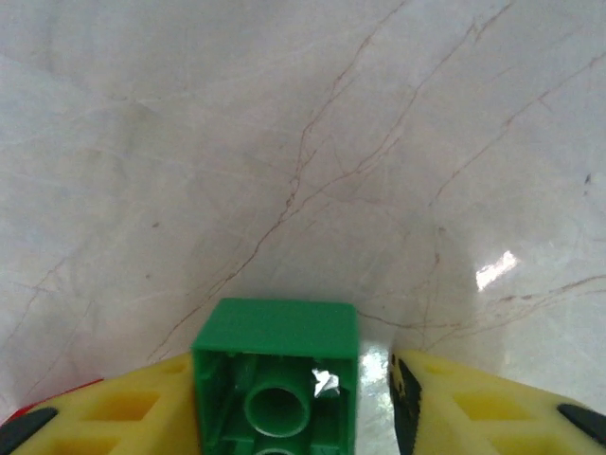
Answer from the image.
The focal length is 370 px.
### Guess how far the green brick at (275, 332) is from the lens.
A. 8 cm B. 11 cm
A.

### Guess how far the spot at pixel (208, 42) is from the lens.
A. 8 cm B. 14 cm
A.

### Guess how far the spot at pixel (581, 55) is from the lens.
A. 14 cm B. 29 cm C. 57 cm D. 7 cm
D.

### Guess how far the spot at pixel (494, 96) is from the lens.
A. 4 cm B. 7 cm
B.

### Guess how far the spot at pixel (359, 19) is from the lens.
A. 5 cm B. 7 cm
B.

### Guess how far the spot at pixel (223, 218) is from the lens.
A. 15 cm B. 9 cm
B.

